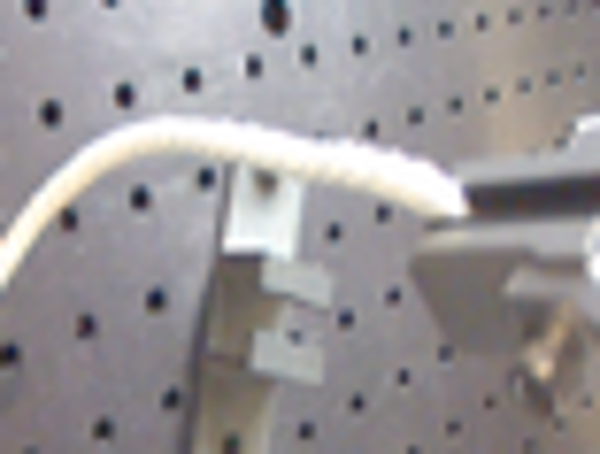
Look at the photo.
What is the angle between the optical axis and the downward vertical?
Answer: 37 degrees
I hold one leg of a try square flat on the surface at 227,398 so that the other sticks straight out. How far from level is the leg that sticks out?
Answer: 89 degrees
